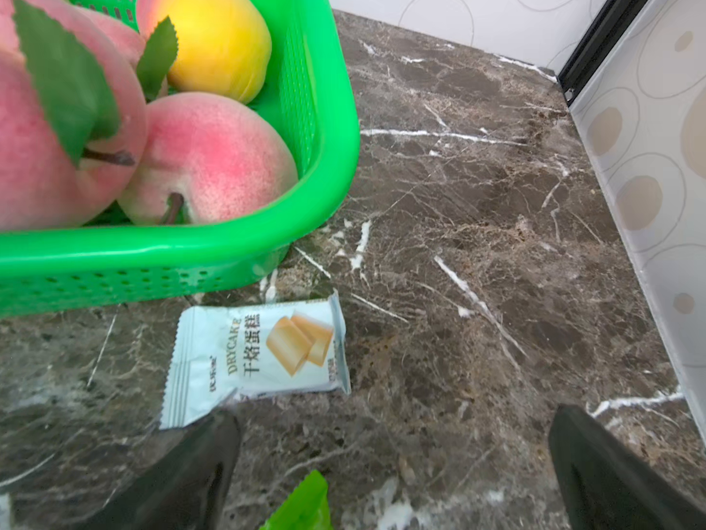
Measured along the approach axis, the fingertips are short of the pale blue crinkly snack packet located at <257, 352> by 0.059 m.
To line the gripper up with the small green wrapper located at <297, 509> in its own frame, it must move 0.073 m down.
To reach the small green wrapper located at <297, 509>, the hand has to go left.
Along the tool axis, the small green wrapper located at <297, 509> sits beyond the tool tip by 0.014 m.
To bring the tool in line with the pale blue crinkly snack packet located at <257, 352>, nudge it left.
